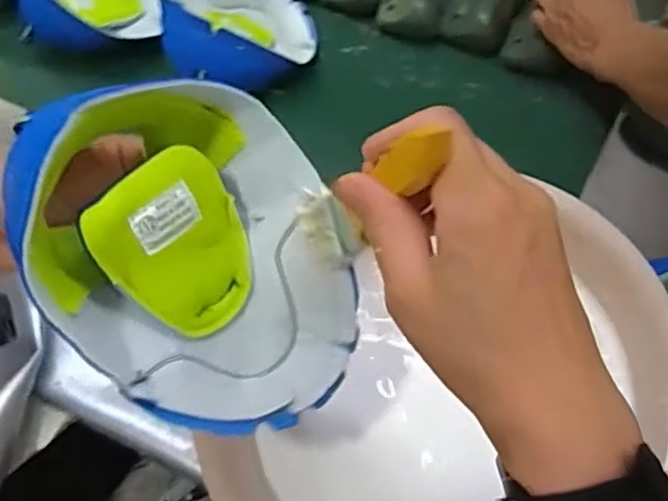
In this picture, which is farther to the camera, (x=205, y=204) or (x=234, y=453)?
(x=234, y=453)

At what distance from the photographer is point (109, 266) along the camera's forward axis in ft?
1.107

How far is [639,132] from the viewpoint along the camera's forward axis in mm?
662

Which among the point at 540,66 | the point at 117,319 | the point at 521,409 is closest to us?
the point at 521,409

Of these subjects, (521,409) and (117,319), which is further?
(117,319)

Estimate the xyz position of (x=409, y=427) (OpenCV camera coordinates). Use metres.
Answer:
(0.053, 0.123, 0.466)

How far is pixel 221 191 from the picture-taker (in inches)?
14.66

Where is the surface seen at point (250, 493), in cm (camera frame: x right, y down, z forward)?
(-4.9, 15.0, 42.8)

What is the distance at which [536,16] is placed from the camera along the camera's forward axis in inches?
26.71

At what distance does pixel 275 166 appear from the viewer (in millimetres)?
378

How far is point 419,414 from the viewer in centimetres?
47.1

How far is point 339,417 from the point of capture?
47.4 cm

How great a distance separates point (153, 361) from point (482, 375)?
0.183 m

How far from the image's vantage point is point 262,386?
0.372 metres

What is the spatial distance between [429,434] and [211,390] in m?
0.173

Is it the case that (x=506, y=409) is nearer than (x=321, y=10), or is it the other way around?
(x=506, y=409)

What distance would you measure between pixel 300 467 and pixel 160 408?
14.4cm

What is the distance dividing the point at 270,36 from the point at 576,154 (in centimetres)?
37.1

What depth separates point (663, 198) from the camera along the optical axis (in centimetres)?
64.2

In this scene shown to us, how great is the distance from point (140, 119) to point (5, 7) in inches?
25.42

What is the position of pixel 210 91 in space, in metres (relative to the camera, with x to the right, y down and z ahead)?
(-0.058, -0.078, 0.353)

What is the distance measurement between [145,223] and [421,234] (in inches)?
5.73

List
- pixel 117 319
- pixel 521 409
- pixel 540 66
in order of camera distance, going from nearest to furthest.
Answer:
1. pixel 521 409
2. pixel 117 319
3. pixel 540 66
